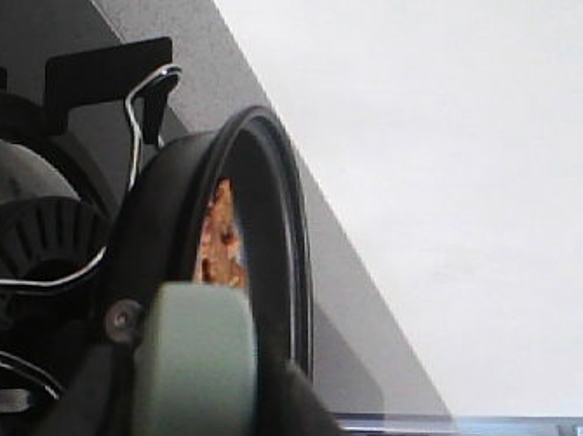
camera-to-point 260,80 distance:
57.6 centimeters
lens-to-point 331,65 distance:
55.7 centimeters
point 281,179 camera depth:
28.3 centimeters
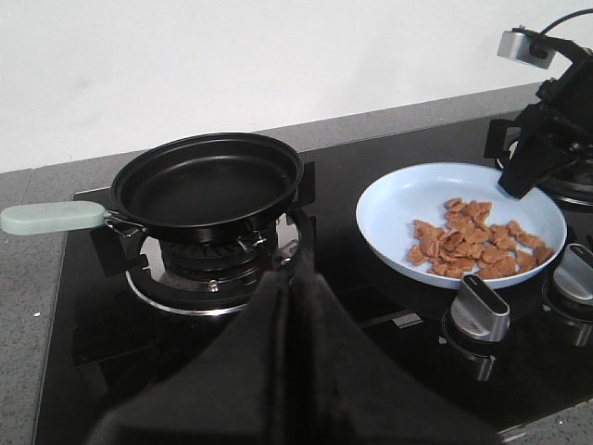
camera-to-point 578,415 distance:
29.3 centimeters
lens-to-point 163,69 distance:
60.1 centimeters
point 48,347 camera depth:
35.6 centimeters
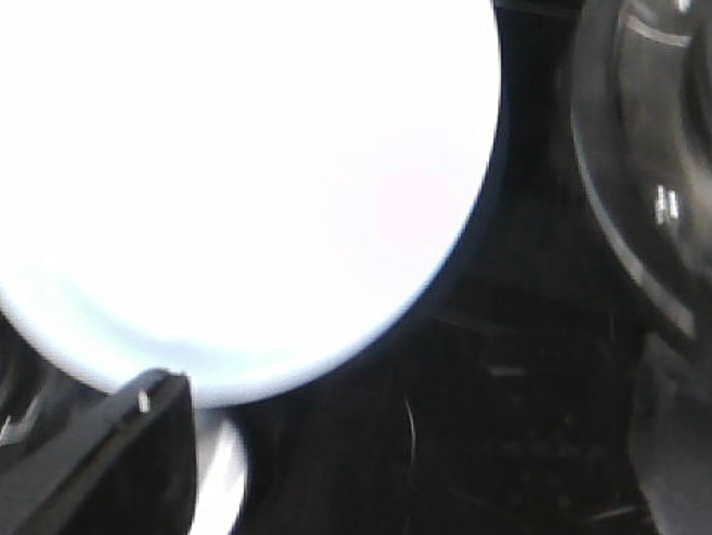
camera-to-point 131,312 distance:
24.7 centimeters
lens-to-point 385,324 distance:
21.0 centimeters
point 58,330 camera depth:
24.6 centimeters
